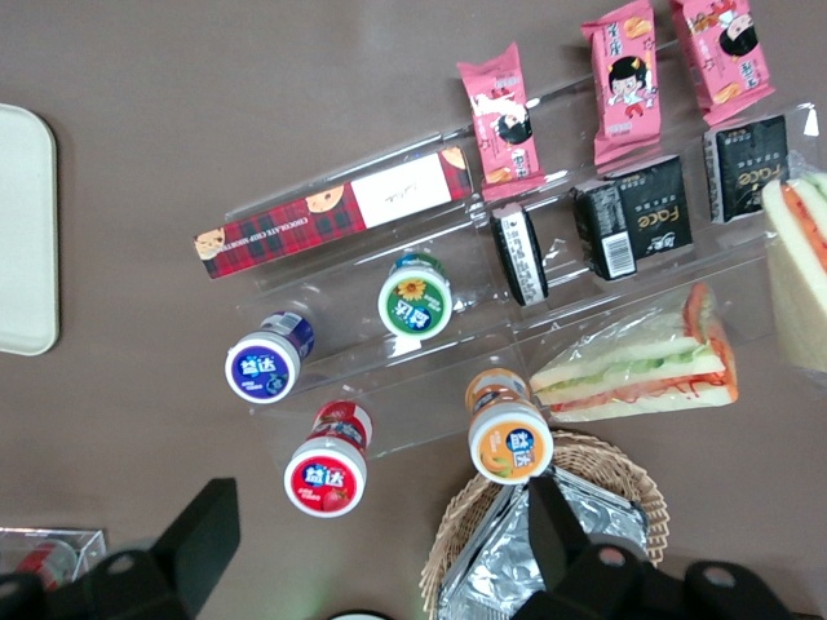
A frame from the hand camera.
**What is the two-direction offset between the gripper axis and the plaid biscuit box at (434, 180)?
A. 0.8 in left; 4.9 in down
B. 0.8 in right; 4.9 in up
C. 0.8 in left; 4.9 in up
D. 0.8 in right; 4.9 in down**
B

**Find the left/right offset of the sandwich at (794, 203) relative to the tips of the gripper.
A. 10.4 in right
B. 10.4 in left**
A

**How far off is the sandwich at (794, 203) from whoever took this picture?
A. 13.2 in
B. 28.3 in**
A

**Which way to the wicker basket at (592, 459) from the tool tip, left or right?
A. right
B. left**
A

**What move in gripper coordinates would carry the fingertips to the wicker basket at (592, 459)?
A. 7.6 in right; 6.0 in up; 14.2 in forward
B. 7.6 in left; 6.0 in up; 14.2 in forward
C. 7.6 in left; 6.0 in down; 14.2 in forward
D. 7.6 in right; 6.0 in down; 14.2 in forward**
D

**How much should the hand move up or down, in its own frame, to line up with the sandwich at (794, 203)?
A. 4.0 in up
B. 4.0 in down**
A

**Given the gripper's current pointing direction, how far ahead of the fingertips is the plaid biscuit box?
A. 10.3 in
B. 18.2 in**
A

